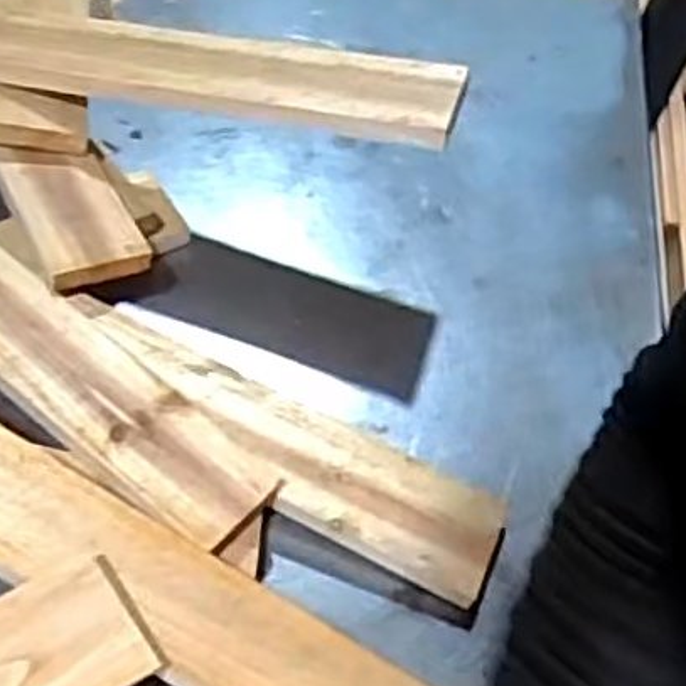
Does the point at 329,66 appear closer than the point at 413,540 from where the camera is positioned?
No

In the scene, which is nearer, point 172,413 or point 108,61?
point 172,413

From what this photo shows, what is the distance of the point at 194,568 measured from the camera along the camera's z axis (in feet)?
1.518

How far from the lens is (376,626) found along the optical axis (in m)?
0.517

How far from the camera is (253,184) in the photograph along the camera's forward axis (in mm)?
690

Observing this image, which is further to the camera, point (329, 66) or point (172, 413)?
point (329, 66)

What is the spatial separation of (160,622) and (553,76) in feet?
1.730

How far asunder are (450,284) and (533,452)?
0.127 m

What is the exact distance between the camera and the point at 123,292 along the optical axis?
61.9cm

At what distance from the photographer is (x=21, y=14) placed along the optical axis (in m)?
0.627

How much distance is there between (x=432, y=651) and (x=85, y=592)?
0.184 metres

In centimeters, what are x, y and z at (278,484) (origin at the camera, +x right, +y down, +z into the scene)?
(-3.3, 7.3, 52.2)

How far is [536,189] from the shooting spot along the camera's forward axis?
28.64 inches

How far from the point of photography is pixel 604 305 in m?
0.661

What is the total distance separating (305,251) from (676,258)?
0.477 metres

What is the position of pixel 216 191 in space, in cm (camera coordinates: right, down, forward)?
(-8.4, -9.9, 67.5)

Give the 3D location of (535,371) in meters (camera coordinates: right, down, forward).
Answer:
(0.112, 0.018, 0.628)

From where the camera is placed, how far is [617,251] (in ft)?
2.248

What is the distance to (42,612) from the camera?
0.413 meters

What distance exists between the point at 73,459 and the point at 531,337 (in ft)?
0.969

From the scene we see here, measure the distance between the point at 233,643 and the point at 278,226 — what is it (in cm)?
29.7
